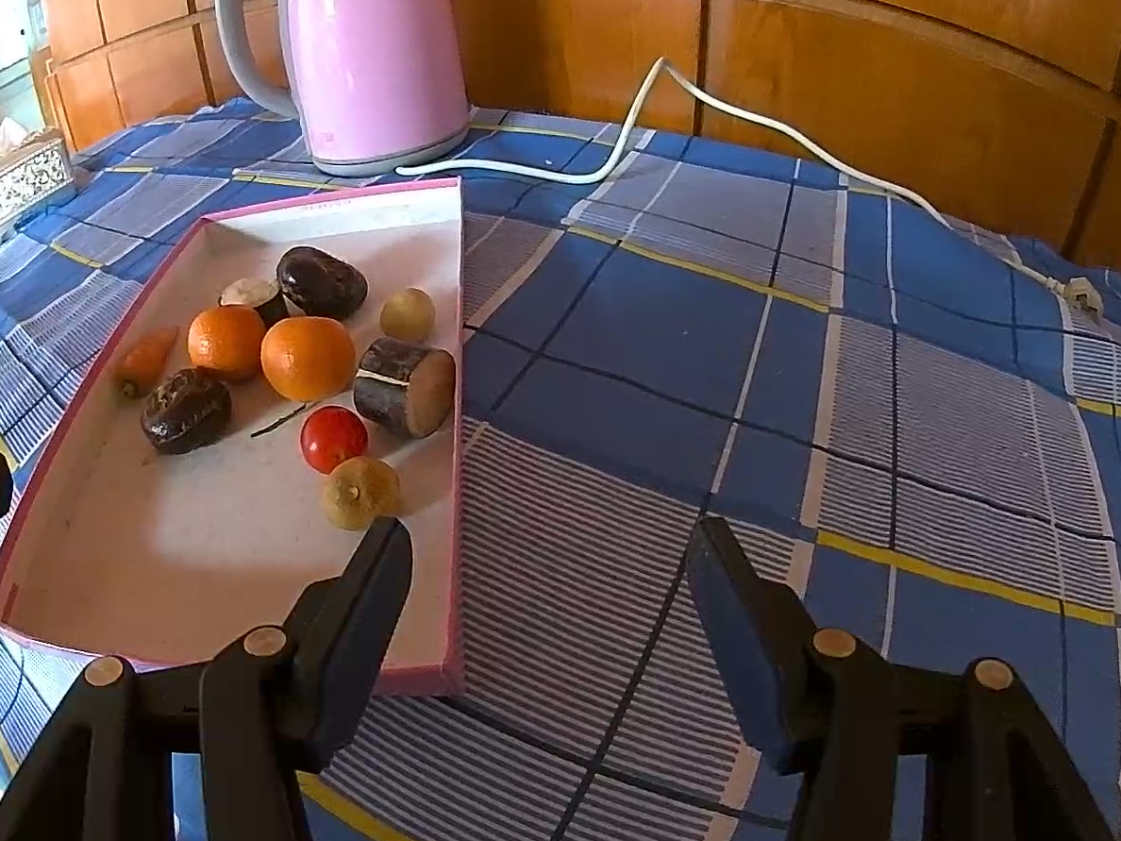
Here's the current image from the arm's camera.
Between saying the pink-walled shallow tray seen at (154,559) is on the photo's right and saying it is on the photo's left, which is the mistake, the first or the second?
the first
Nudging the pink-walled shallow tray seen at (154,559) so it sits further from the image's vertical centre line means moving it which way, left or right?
left
